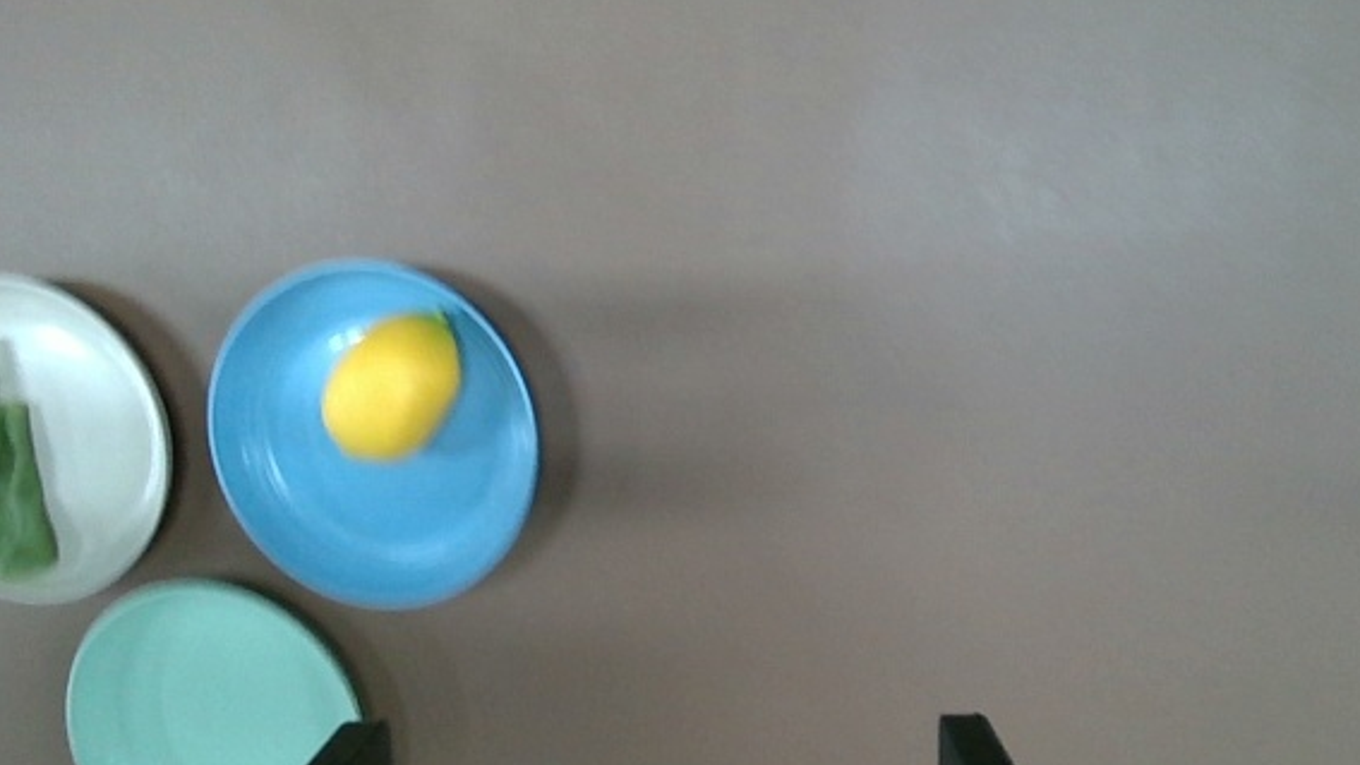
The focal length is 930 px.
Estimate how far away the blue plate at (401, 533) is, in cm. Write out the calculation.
Physical span ≈ 20.4 cm
Opposite edges: (372, 262), (372, 605)
Apparent span = 605 - 262 = 343 px
Distance = focal length * physical span / apparent span = 930 * 20.4 / 343 = 55.3 cm
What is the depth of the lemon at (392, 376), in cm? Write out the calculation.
Physical span ≈ 7.7 cm
Opposite edges: (392, 317), (392, 459)
Apparent span = 459 - 317 = 142 px
Distance = focal length * physical span / apparent span = 930 * 7.7 / 142 = 50.4 cm
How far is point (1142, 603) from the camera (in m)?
0.506
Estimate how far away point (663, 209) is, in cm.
51.1
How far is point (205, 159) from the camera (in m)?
0.547
